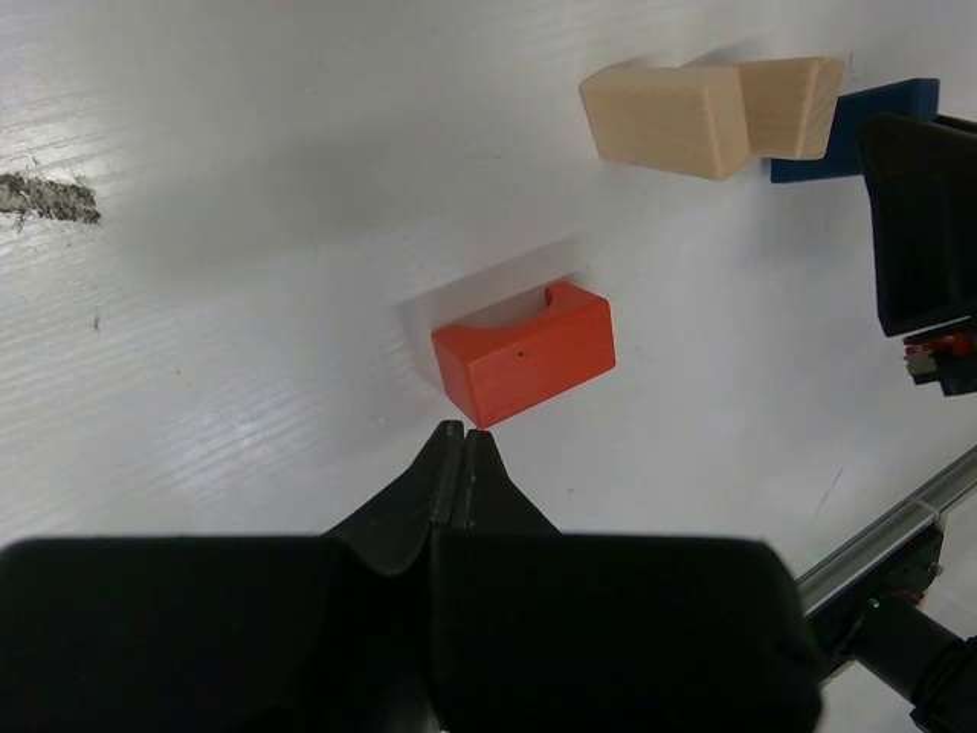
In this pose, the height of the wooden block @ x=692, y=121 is 5.8 centimetres.
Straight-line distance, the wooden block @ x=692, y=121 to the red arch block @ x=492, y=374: 10.0 centimetres.
